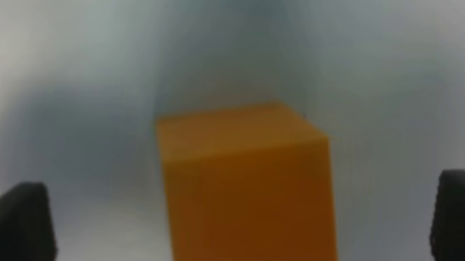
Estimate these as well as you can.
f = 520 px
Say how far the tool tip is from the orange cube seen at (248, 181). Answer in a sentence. The Euclidean distance from the gripper fingertips to the orange cube seen at (248, 181) is 0.9 centimeters.
